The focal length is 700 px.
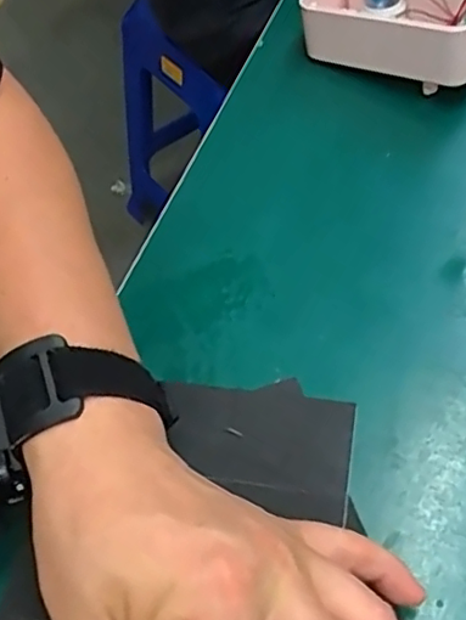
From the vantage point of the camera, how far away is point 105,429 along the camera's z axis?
0.822 feet

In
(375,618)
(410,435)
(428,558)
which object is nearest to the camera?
(375,618)

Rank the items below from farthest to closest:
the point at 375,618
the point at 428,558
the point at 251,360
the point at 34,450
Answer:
the point at 251,360, the point at 428,558, the point at 34,450, the point at 375,618

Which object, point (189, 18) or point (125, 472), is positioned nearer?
point (125, 472)

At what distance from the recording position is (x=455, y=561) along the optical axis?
292 millimetres

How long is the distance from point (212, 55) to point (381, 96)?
1.711ft

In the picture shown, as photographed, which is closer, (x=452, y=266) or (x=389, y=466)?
(x=389, y=466)

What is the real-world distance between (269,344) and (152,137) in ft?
3.31

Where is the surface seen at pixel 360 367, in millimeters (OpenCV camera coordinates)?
(65, 29, 348)

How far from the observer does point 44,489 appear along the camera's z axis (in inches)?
9.37

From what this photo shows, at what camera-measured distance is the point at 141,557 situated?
209 millimetres

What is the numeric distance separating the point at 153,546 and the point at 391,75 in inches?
14.89

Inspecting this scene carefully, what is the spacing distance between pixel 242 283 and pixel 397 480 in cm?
14.0

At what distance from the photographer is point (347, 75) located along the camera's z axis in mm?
502

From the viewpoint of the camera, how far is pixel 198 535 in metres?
0.21

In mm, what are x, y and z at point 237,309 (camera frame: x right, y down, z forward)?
(3, 0, 380)

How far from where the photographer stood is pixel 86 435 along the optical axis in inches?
9.69

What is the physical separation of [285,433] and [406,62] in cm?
25.9

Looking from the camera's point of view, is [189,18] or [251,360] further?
[189,18]

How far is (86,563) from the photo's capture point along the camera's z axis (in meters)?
0.21

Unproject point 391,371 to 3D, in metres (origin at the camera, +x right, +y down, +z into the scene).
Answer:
(0.080, 0.031, 0.347)

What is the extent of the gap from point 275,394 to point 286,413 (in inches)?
0.48

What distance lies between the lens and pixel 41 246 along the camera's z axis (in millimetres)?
295
